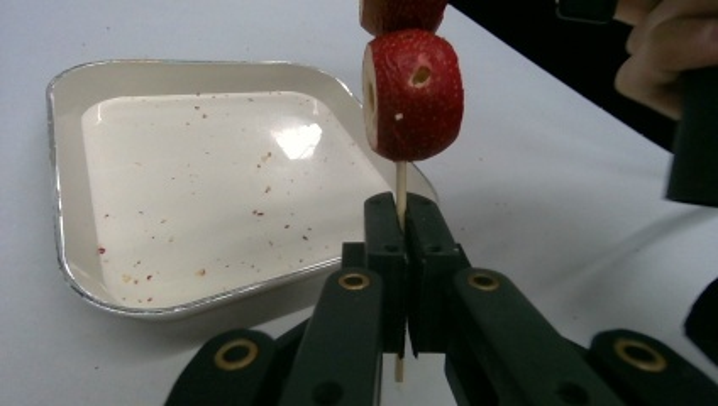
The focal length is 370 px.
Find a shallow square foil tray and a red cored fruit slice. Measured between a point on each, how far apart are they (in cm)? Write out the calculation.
Shallow square foil tray: at (71, 271), depth ≈ 10.8 cm
Red cored fruit slice: at (414, 95), depth ≈ 7.9 cm
Offset across the image ≈ 10.6 cm
Depth offset = 10.8 - 7.9 = 2.9 cm
Straight-line distance = √(offset across the image² + depth offset²) = √(10.6² + 2.9²) = 11.0 cm
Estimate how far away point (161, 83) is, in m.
0.20
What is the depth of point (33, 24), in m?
0.22
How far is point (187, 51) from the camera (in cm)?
24.9
